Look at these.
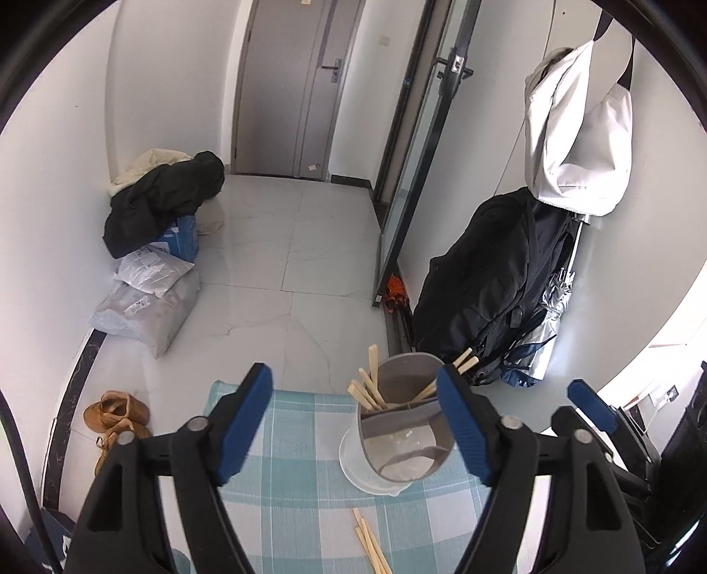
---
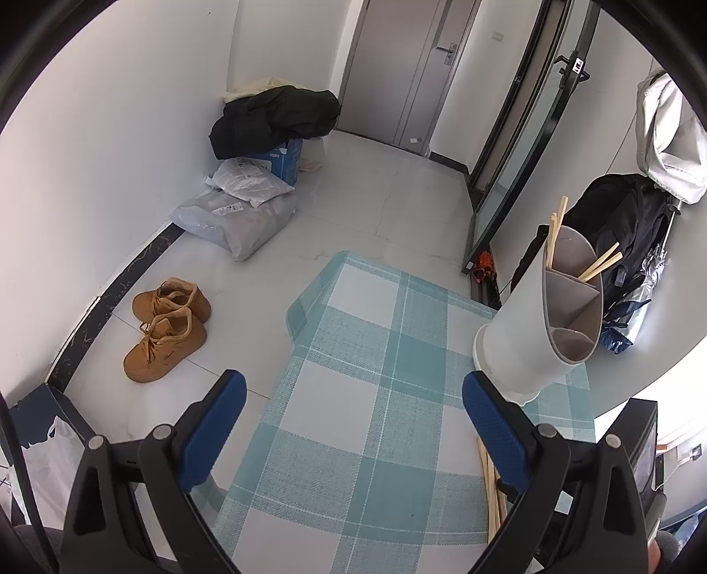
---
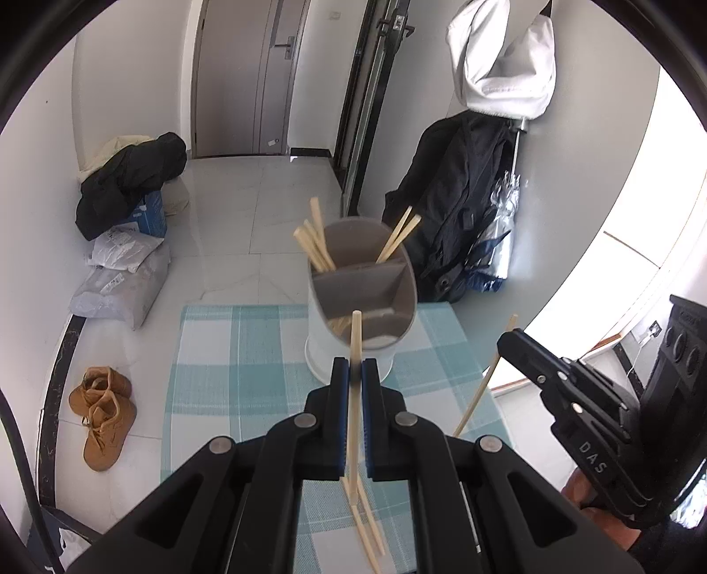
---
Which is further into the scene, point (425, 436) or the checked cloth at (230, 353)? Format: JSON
{"result": "checked cloth at (230, 353)"}
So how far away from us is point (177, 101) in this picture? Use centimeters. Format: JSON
{"result_cm": 135.1}
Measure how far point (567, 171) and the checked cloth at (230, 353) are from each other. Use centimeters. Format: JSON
{"result_cm": 58.5}
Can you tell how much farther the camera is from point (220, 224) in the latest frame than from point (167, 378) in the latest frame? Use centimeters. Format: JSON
{"result_cm": 56.4}
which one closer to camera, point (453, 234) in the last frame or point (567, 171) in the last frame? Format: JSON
{"result": "point (567, 171) in the last frame"}
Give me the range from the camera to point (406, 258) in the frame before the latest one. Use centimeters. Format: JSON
{"result_cm": 108.9}
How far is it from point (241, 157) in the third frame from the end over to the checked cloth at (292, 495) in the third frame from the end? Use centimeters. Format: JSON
{"result_cm": 244.8}
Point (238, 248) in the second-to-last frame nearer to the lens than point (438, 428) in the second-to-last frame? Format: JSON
{"result": false}
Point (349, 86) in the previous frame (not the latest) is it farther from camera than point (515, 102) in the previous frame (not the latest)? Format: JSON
{"result": true}
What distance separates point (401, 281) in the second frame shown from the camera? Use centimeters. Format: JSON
{"result_cm": 35.6}
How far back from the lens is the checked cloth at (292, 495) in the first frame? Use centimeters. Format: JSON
{"result_cm": 27.5}
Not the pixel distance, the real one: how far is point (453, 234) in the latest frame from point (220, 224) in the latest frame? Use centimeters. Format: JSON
{"result_cm": 117.8}
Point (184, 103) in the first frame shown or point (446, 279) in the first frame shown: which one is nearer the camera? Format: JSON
{"result": "point (446, 279) in the first frame shown"}
